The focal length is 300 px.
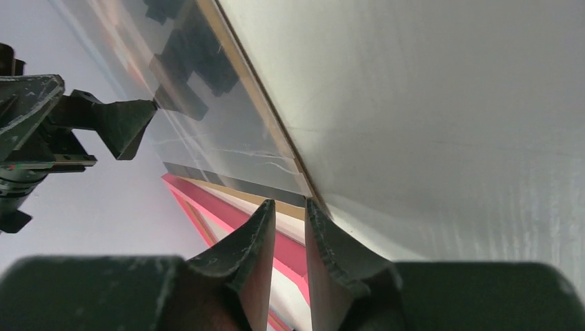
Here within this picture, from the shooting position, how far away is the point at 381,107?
0.300 ft

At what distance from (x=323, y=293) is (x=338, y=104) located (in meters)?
0.063

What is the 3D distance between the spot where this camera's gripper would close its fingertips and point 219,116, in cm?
7.5

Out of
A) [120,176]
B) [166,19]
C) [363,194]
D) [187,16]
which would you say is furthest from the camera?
[120,176]

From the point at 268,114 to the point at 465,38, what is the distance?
90mm

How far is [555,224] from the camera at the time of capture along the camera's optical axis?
0.072m

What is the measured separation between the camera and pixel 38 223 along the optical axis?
0.477 m

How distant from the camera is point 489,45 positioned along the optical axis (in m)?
0.062

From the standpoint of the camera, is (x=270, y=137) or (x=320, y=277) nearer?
(x=320, y=277)

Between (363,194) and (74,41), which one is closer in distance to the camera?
(363,194)

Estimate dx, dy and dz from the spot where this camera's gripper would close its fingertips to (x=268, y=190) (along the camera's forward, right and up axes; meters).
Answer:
(0.047, -0.013, 0.000)

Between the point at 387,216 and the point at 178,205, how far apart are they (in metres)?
0.559

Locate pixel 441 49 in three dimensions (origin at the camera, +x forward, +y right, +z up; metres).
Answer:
(0.069, 0.036, 0.027)

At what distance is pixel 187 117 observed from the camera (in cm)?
24.3

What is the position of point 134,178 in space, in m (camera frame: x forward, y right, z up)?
(0.551, -0.293, -0.026)

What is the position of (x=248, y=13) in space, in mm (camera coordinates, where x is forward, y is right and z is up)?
(111, -16, 57)

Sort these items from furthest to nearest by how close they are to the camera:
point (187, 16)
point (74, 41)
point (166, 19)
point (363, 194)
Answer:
point (74, 41) → point (166, 19) → point (187, 16) → point (363, 194)

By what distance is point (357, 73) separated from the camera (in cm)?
9.1

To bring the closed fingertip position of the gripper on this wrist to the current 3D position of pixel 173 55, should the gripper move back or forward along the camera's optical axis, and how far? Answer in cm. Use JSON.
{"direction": "forward", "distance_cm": 3.9}

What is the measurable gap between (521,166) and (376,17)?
0.169 ft

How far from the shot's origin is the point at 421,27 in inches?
2.74

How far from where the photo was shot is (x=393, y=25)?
0.074 m

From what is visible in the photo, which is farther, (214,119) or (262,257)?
(214,119)

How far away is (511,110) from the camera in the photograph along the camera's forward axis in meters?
0.065

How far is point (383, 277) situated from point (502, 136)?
56 mm

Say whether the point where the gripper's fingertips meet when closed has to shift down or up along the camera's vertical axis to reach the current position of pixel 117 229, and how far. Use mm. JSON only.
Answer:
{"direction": "down", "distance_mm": 105}

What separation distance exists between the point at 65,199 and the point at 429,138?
23.25 inches
